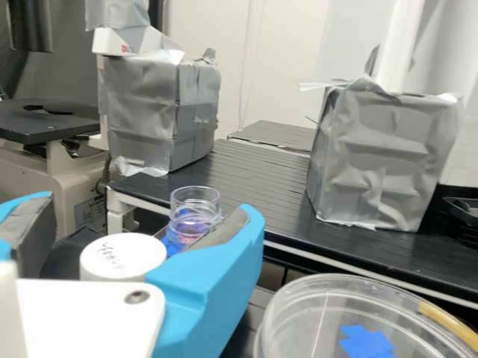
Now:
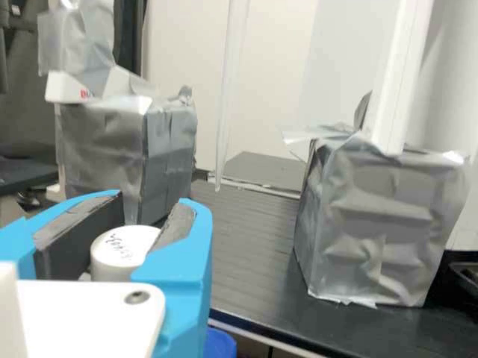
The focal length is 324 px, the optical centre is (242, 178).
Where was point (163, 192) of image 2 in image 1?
[191, 140]
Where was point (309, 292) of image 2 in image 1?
[317, 217]
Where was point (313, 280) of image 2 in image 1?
[321, 206]
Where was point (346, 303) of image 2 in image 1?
[349, 225]
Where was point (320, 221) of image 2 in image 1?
[329, 155]
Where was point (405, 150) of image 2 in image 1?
[405, 94]
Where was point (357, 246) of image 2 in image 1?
[360, 176]
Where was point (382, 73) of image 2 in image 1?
[388, 22]
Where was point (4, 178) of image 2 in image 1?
[53, 125]
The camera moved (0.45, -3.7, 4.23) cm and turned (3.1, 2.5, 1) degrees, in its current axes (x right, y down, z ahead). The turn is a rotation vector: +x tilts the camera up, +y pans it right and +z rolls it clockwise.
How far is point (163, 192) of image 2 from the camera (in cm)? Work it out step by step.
Same point in image 1: (191, 140)
Lens distortion: small
Without the rotation = (191, 140) rotated by (-3.1, -2.5, -1) degrees = (176, 158)
Parallax in y = 158 - 192 = -34 px
Pixels from centre = 158 - 178 = -20 px
Depth = (focal length * move down - pixels from centre * move ahead) / parallax = (324 * (-3.7) - (-20) * 4.23) / (-34) = (-1198.8 - (-84.6)) / (-34) = -1114.2 / (-34) = 32.8 cm
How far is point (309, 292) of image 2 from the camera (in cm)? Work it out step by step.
Same point in image 1: (317, 217)
Lens distortion: small
Without the rotation = (317, 217) rotated by (-3.1, -2.5, -1) degrees = (304, 233)
Parallax in y = 233 - 292 = -59 px
Pixels from centre = 233 - 178 = 55 px
Depth = (focal length * move down - pixels from centre * move ahead) / parallax = (324 * (-3.7) - 55 * 4.23) / (-59) = (-1198.8 - 232.65) / (-59) = -1431.45 / (-59) = 24.3 cm
